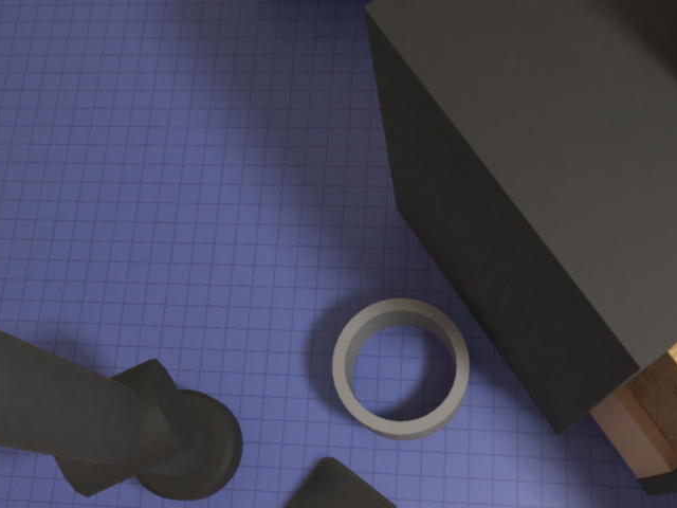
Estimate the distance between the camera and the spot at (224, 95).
70.7 cm
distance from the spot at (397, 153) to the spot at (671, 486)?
25.5 cm
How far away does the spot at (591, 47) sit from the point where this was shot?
38.0 cm
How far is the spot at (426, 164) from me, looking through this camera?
47.2 cm
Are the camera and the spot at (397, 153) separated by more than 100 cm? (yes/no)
no
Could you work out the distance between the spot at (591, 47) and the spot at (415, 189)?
18.5 cm
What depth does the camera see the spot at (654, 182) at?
35.7 cm
